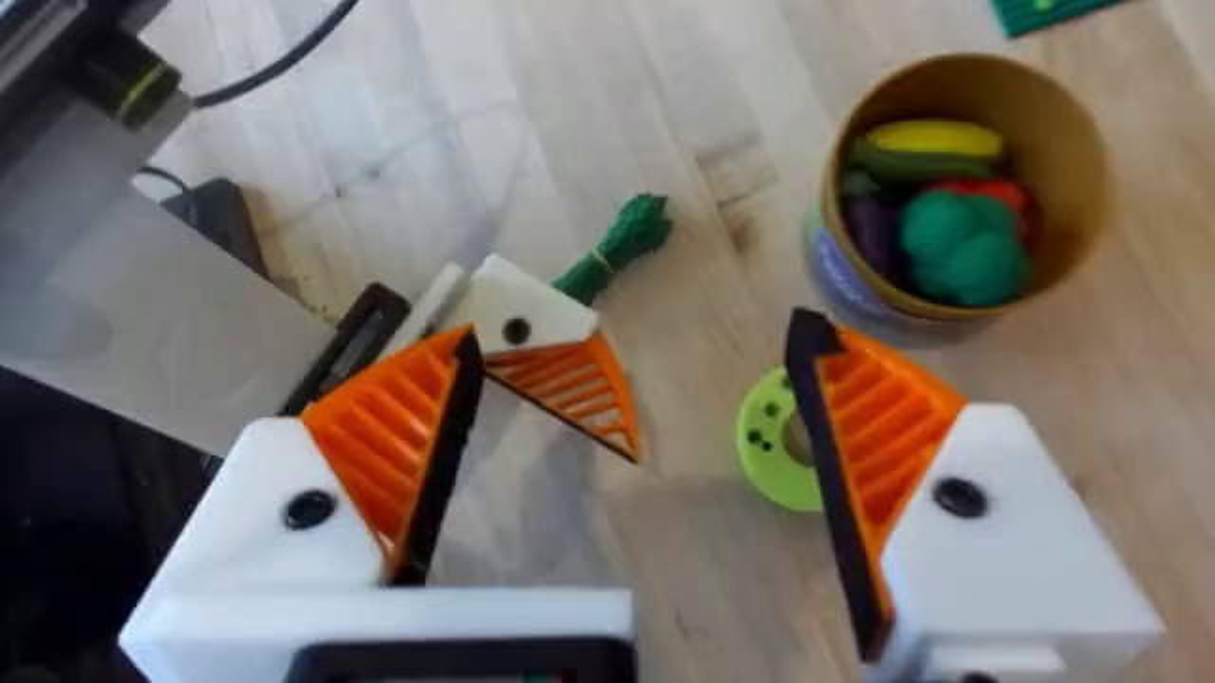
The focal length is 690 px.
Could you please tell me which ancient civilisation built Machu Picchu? Machu Picchu was built by the Inca civilisation in the 15th century.
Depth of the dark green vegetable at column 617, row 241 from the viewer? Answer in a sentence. The camera is separated from the dark green vegetable at column 617, row 241 by 426 mm.
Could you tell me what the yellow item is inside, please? The yellow item is inside a round, open container with a tan interior.
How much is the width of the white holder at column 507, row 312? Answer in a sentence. To grasp the white holder at column 507, row 312, the gripper must open about 41 mm.
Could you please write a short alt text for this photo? Orange and white robot gripper fingers reach over a light wooden surface scattered with colourful objects.
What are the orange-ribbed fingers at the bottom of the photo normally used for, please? Gripping and picking up objects
